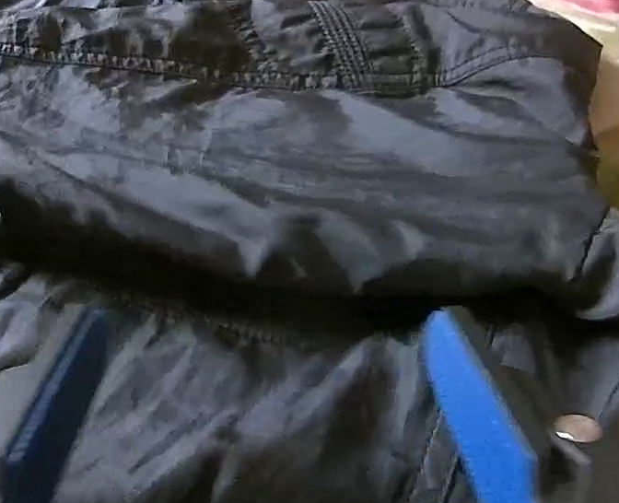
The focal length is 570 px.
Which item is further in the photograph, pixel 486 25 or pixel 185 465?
pixel 486 25

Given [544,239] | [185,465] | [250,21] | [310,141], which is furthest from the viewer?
[250,21]

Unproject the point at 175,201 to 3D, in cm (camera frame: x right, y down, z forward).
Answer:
(-4.1, -1.5, 17.2)

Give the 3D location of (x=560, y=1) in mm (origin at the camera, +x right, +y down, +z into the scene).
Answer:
(190, -177, 360)

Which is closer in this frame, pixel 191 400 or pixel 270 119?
pixel 191 400

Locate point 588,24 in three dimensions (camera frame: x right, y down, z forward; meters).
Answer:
(0.196, -0.148, 0.335)

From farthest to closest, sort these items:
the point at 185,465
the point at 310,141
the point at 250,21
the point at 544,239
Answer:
the point at 250,21 → the point at 310,141 → the point at 544,239 → the point at 185,465

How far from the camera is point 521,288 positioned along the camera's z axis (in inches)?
6.10

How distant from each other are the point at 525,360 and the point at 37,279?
14.5cm

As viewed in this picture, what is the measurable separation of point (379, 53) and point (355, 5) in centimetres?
3.7

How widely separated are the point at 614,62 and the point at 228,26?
0.759 ft

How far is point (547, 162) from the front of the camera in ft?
0.610

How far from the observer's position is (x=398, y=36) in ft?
0.803

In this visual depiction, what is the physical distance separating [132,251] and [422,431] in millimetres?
99

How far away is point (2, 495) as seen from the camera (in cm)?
6.3

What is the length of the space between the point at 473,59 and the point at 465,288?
0.132 metres

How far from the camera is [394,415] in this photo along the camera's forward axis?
0.452 ft

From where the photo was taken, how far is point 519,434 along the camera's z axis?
0.253 feet

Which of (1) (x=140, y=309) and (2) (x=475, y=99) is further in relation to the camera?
(2) (x=475, y=99)

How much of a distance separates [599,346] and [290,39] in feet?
0.605

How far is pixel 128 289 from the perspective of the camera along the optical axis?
0.164 metres

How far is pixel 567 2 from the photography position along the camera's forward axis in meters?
0.360

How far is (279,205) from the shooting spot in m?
0.171
